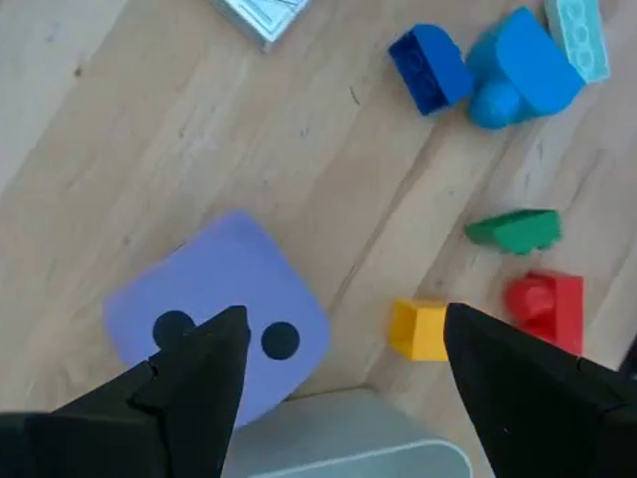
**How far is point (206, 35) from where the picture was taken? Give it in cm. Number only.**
24

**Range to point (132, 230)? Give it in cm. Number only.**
23

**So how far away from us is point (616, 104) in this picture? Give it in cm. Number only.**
32

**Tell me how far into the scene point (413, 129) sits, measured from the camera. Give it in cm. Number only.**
28

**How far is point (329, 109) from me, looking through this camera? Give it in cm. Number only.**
26

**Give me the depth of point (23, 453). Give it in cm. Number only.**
3

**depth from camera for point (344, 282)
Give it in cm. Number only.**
27

